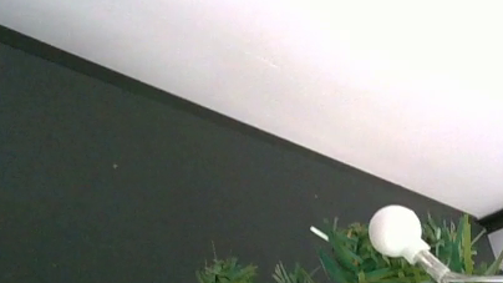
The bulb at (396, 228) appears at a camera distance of 14.2 centimetres.
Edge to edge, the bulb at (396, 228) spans 1.5 centimetres.
